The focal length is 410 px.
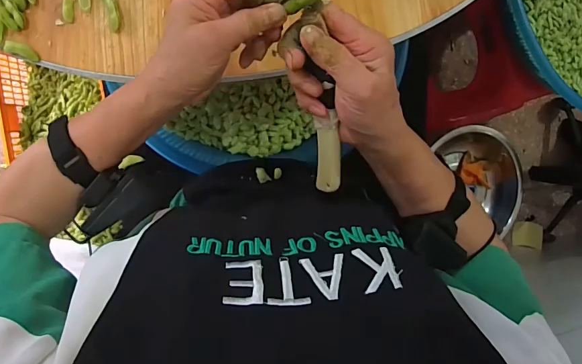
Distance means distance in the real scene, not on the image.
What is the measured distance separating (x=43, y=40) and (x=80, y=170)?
0.17 metres

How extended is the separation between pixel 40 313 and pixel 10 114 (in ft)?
2.99

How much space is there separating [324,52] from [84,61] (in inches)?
9.64

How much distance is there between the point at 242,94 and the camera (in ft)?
1.89

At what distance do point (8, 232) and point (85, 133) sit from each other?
10.7 centimetres

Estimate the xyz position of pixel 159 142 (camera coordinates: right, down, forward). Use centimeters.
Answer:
(-16.8, -4.8, 51.0)

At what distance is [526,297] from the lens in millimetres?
307

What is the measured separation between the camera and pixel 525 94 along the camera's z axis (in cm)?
75.4

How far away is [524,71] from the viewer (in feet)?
2.17

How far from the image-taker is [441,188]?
352 mm

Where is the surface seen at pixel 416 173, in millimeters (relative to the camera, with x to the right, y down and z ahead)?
(106, -4, 339)

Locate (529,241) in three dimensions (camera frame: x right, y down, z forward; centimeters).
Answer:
(78.2, 23.8, 118.6)

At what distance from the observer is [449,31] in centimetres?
117.9

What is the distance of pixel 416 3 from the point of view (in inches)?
15.05

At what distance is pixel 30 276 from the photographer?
0.792ft

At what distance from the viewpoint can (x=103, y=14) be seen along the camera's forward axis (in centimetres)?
35.7
